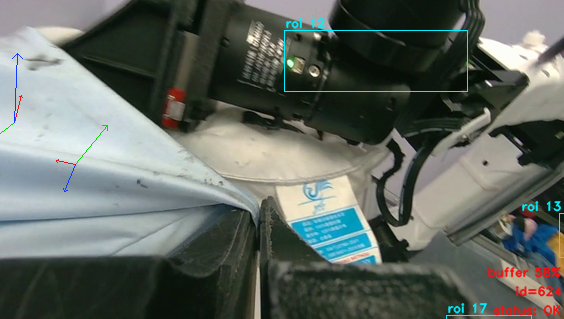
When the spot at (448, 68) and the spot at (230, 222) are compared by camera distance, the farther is the spot at (448, 68).
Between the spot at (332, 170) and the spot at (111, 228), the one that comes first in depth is the spot at (111, 228).
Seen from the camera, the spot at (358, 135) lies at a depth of 19.0 centimeters.
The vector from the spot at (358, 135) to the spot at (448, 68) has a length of 5.8 centimeters.
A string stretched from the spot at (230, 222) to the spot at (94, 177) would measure 6.0 centimeters.
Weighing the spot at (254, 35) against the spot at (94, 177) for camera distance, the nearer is the spot at (94, 177).
